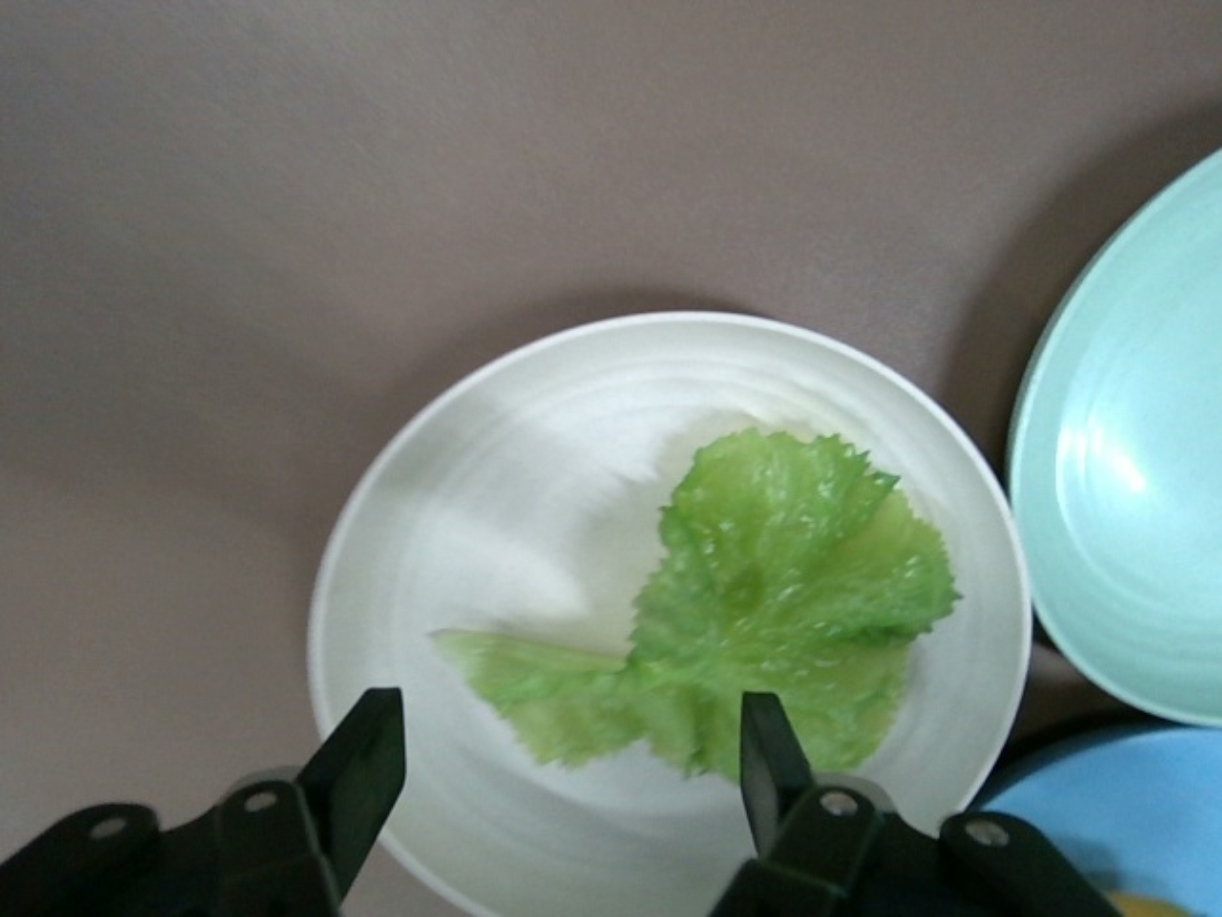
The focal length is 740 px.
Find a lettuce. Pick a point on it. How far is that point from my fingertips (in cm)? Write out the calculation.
Where the fingertips would meet: pixel (570, 746), depth ≈ 16.4 cm
Lettuce: pixel (799, 581), depth ≈ 24.0 cm
Ahead = object depth - fingertip depth = 24.0 - 16.4 = 7.6 cm
Right of the fingertips ≈ 6.9 cm
Down from the fingertips ≈ -2.5 cm
Distance = sqrt(ahead^2 + right^2 + down^2) = sqrt(7.6^2 + 6.9^2 + (-2.5)^2) = 10.6 cm
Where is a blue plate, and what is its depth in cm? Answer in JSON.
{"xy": [1117, 419], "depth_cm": 23.7}
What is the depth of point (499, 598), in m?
0.247
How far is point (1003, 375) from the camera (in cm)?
24.0
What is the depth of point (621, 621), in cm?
25.1
